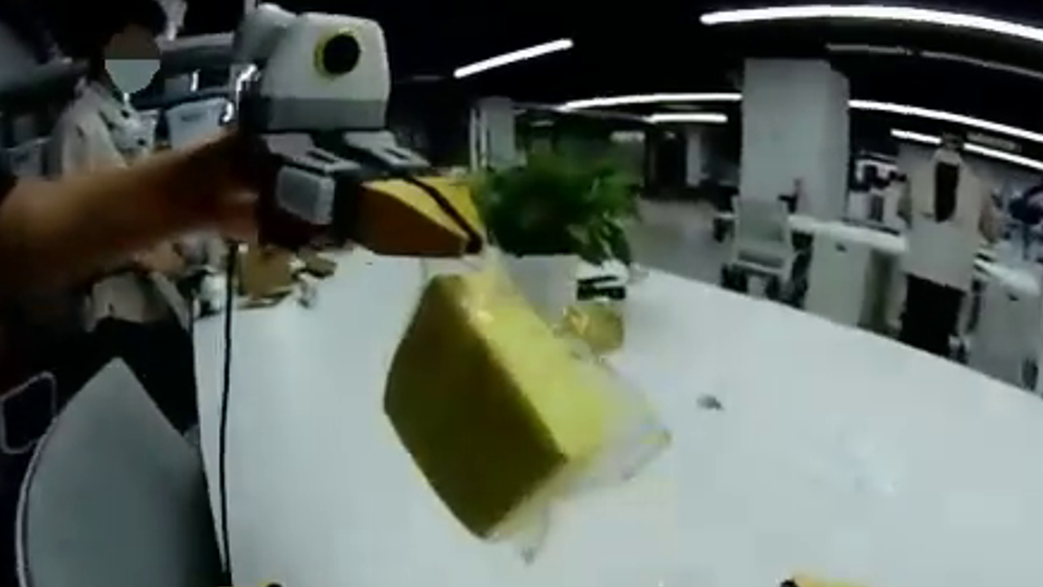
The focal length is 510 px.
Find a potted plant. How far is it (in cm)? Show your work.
Location: (554, 211)
Edge pixels: (517, 165), (600, 263)
Size in the image = √((600 - 517)² + (263 - 165)²) = 128 px
Physical size ≈ 23.6 cm
Distance = focal length · physical size / size in the image = 510 · 23.6 / 128 = 94.0 cm
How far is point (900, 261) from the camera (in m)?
2.621
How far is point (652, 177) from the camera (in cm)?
519.6
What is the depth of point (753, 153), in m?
4.716
